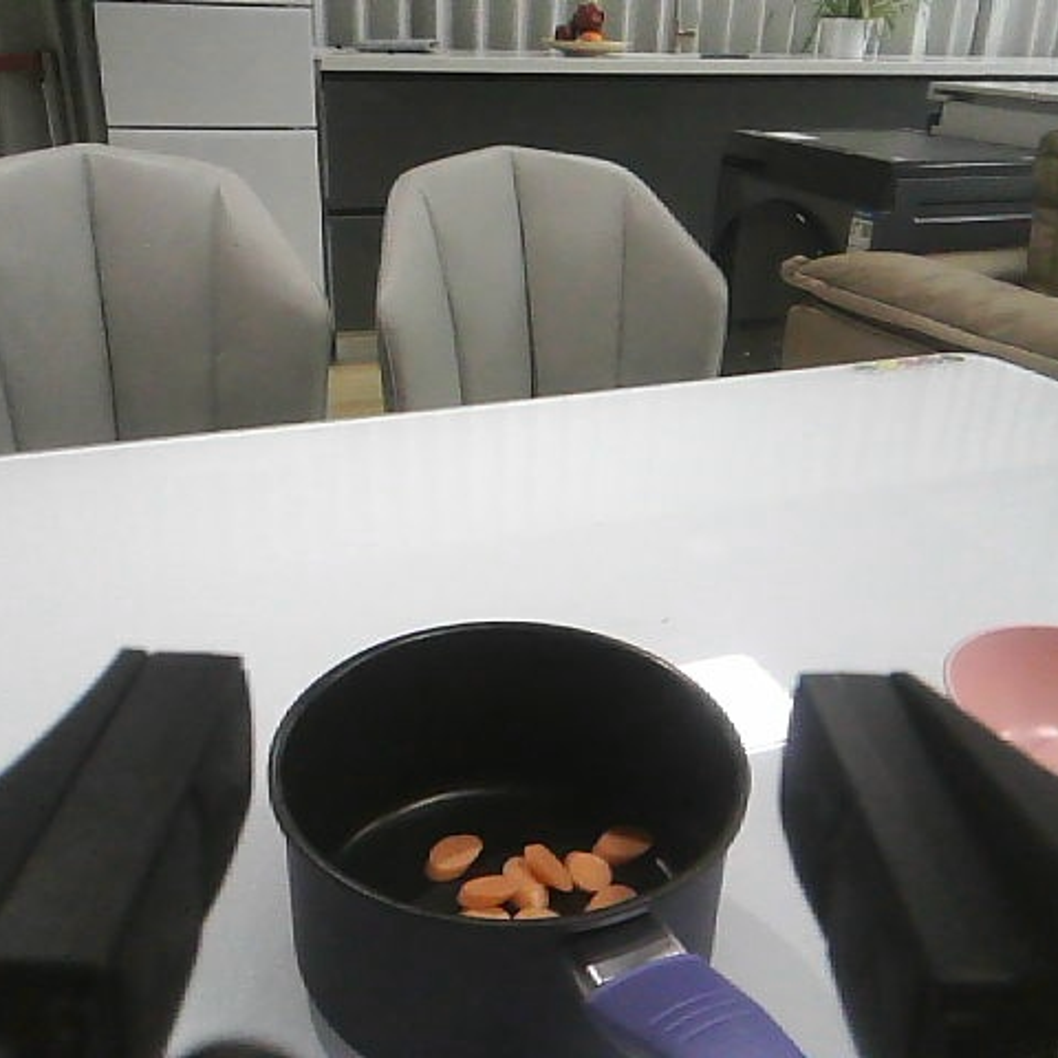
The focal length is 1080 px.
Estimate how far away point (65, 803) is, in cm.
8.3
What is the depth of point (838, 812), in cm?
9.4
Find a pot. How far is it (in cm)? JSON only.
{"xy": [516, 737], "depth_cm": 47.2}
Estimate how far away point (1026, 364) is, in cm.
146.4
